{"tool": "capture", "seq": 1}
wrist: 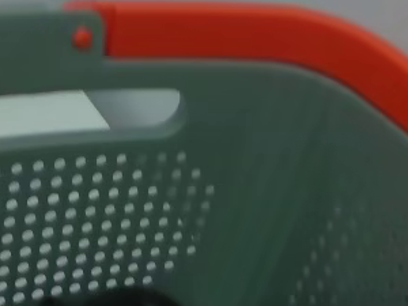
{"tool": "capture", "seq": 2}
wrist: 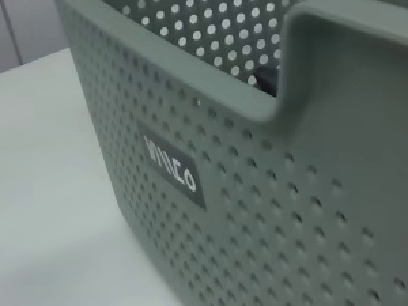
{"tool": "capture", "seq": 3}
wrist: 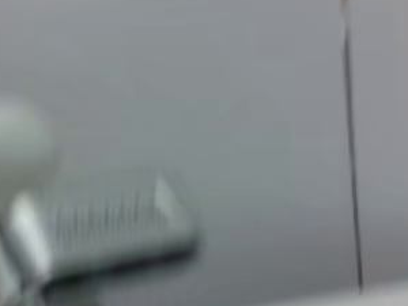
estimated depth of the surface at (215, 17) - 762 mm
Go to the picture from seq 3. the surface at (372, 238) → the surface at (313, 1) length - 249 mm
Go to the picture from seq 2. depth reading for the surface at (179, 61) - 262 mm
